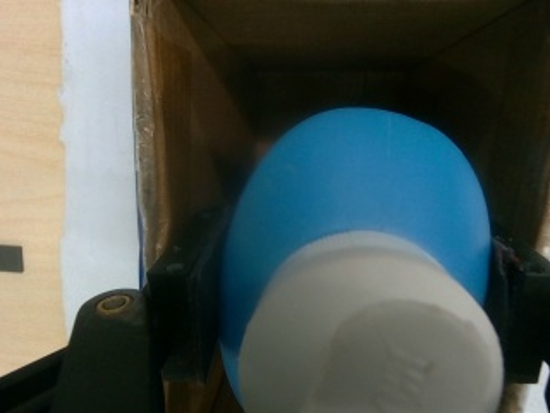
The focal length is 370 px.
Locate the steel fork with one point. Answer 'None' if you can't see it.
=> None
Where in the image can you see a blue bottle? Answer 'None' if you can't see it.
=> (365, 198)
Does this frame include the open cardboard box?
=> yes
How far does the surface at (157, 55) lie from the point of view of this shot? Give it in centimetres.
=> 8.5
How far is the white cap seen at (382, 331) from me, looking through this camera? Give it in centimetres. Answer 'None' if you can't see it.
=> 4.9
